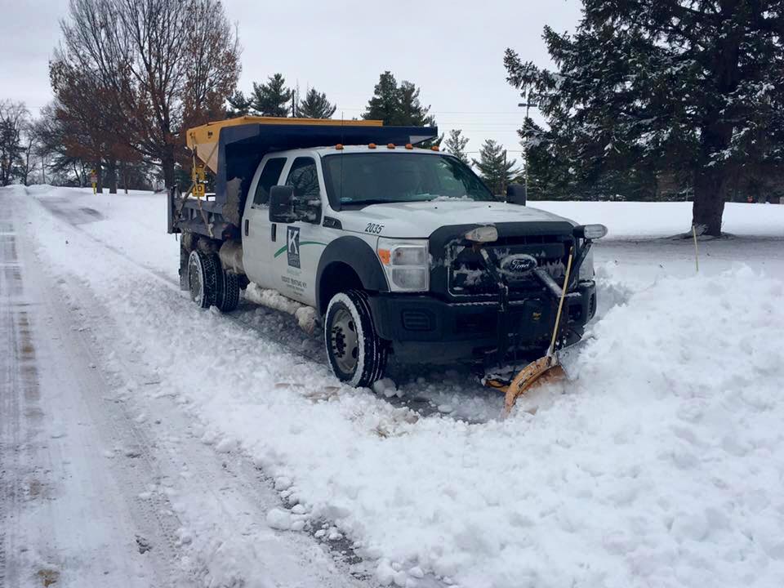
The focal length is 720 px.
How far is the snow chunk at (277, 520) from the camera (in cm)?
377.9
